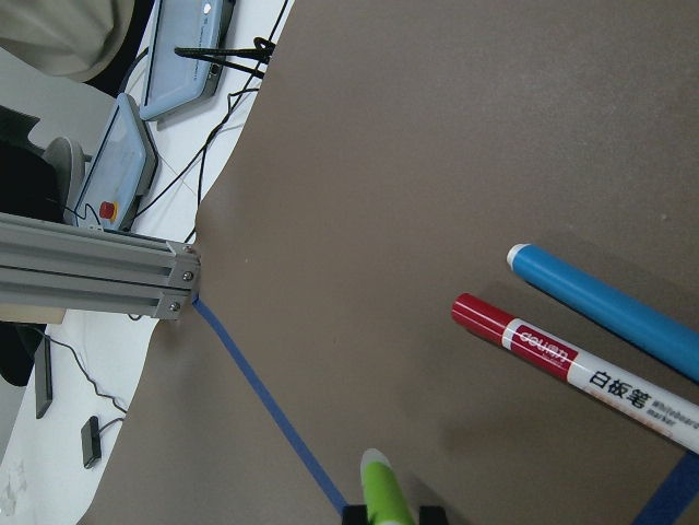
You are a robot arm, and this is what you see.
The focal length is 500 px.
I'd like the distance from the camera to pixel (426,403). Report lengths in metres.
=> 0.270 metres
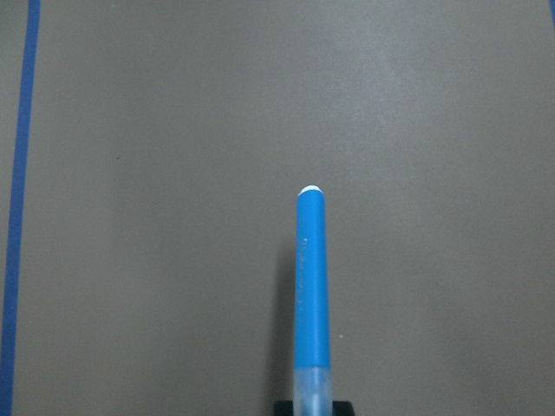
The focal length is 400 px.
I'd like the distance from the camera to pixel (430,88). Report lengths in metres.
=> 0.286 metres
